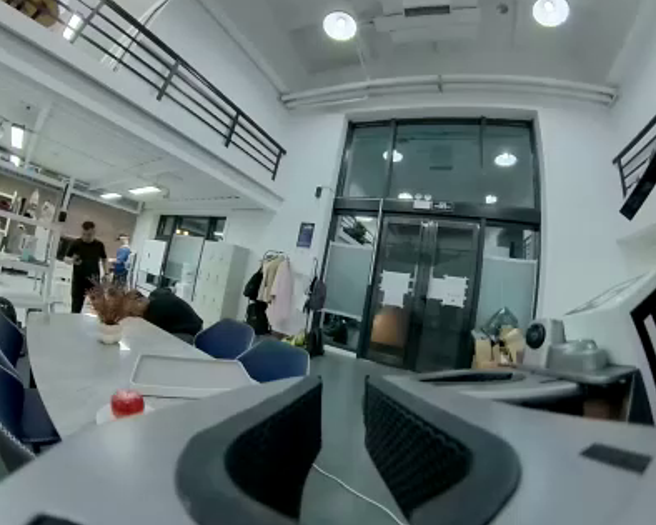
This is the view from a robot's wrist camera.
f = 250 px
Checking: how far is the spot at pixel (290, 102) from my camera right now (m)?

~4.69 m

delta depth the spot at pixel (373, 80) vs the apple near (127, 405) (m)?

~3.41 m

In this photo, does the spot at pixel (518, 269) lie less than 8 m from the point the shot was taken from?

yes

Which is the far one, the spot at pixel (362, 250) or the spot at pixel (440, 340)?

the spot at pixel (362, 250)

Measure the apple near (127, 405) to the spot at pixel (518, 269), straight line. In m, please.

~4.34 m

Guess how far the spot at pixel (273, 160) is from the lens. In m, please.

~4.74 m

Please tell me the depth of the spot at pixel (460, 64) as seen from the camera. In m, please.

~3.47 m

